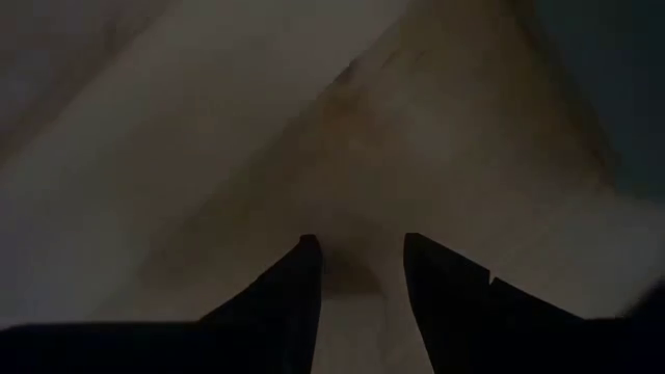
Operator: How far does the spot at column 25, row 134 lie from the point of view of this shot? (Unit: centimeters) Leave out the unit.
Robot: 9.9
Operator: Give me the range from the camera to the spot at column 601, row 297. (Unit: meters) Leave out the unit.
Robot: 0.142
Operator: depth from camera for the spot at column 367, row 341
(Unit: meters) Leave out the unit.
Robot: 0.131
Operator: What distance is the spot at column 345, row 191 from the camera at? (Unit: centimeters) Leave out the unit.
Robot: 11.7
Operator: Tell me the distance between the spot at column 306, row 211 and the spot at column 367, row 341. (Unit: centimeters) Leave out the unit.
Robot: 5.8
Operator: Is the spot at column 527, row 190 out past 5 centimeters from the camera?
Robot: Yep.
